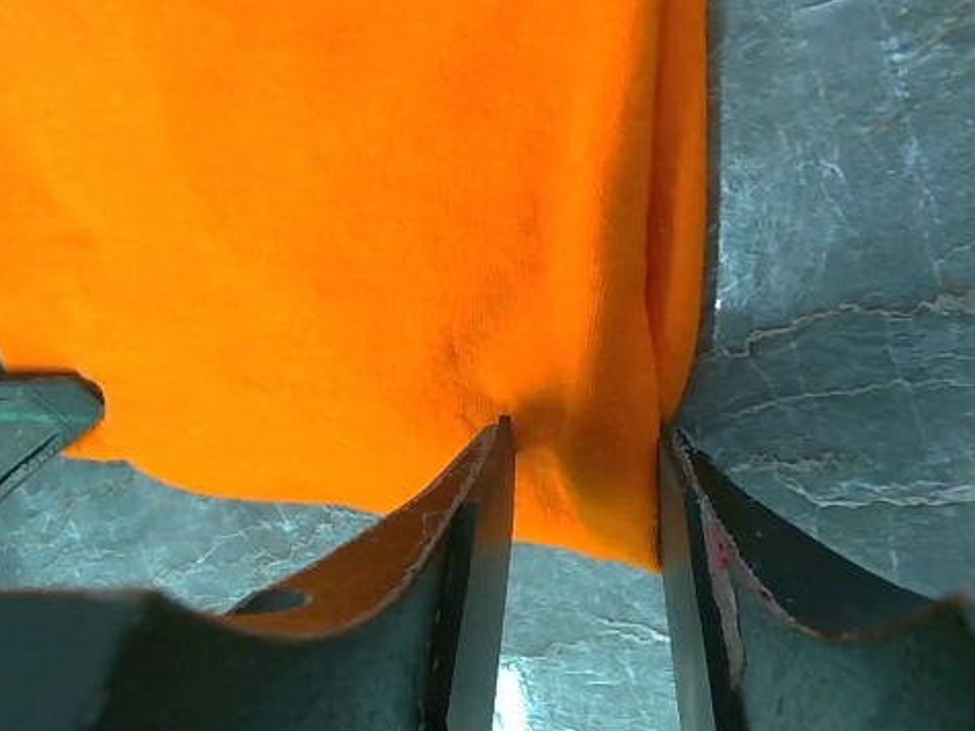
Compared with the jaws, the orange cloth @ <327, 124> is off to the left.
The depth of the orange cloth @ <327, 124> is 15.1cm.
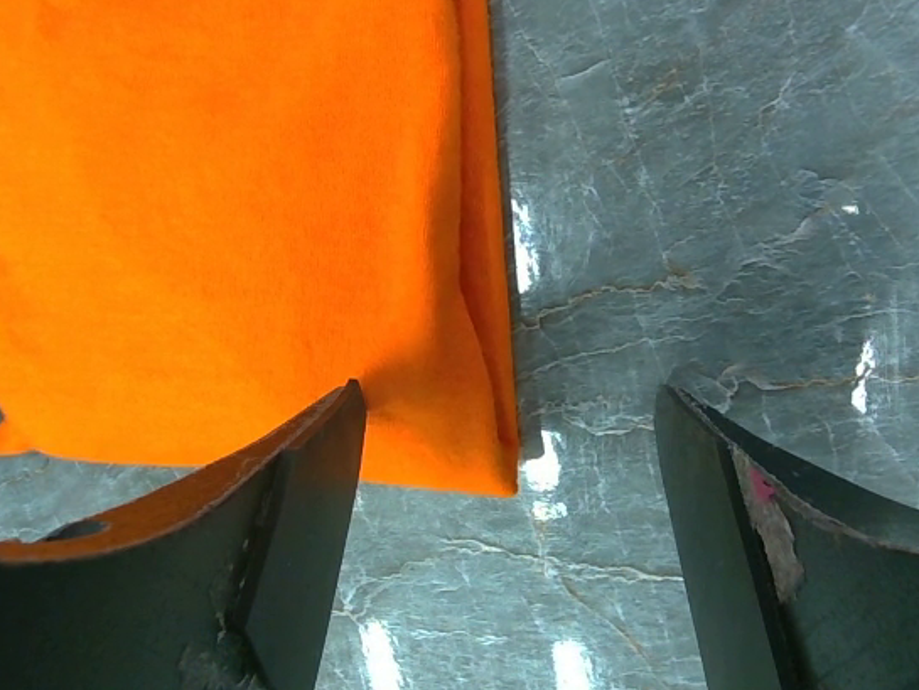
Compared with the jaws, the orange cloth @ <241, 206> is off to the left.
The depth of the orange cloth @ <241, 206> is 15.4cm.
